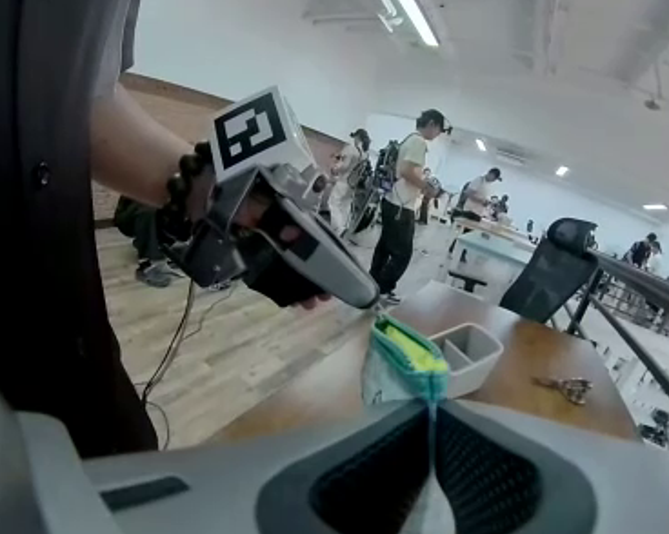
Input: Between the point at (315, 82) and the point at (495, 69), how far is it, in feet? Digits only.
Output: 8.8
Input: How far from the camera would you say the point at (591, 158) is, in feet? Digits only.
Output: 8.2
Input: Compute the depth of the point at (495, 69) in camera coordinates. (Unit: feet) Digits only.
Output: 10.0
